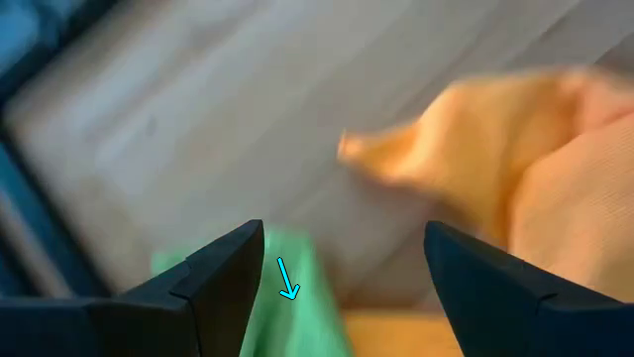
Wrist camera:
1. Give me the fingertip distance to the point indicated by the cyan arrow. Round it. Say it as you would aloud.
Five inches
